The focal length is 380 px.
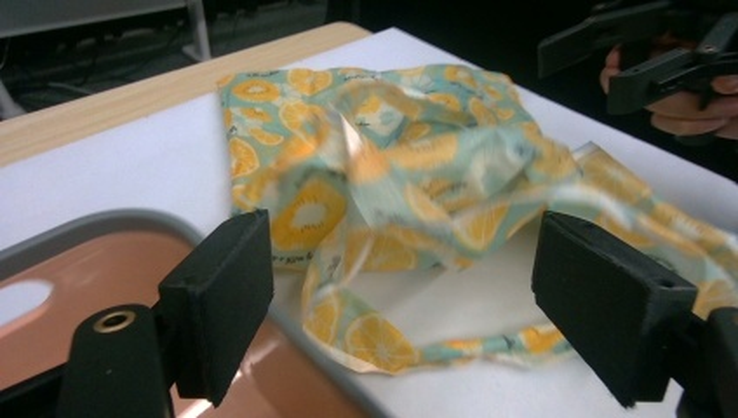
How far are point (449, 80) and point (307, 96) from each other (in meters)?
0.179

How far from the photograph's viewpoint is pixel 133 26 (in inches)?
70.17

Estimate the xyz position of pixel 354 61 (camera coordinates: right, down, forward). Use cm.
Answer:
(-2.0, -19.3, 49.3)

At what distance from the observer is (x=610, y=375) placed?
0.072m

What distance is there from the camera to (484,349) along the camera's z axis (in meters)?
0.240

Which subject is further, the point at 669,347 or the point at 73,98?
the point at 73,98

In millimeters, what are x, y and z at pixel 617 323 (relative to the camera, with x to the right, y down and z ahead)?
(46, 21, 69)

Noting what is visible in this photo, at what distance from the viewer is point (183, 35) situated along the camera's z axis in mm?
1907

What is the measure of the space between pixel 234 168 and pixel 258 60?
0.244 meters

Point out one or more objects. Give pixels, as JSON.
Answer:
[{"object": "cloth", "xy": [390, 175]}]

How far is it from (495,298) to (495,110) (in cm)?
24.9

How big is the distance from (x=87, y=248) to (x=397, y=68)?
0.420 m

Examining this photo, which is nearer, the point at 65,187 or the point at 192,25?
the point at 65,187

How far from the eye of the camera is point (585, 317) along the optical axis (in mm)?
77

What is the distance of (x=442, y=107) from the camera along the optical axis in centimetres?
40.2

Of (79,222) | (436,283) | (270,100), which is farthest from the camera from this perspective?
(270,100)

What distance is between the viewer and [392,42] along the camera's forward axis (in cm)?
55.2

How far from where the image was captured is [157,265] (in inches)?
7.48
